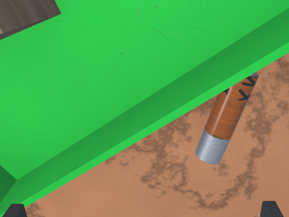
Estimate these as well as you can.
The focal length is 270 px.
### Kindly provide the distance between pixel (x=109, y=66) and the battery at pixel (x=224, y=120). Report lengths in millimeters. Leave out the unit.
60

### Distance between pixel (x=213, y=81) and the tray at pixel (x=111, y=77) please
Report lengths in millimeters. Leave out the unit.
53

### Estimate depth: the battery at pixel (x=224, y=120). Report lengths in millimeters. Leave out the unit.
125

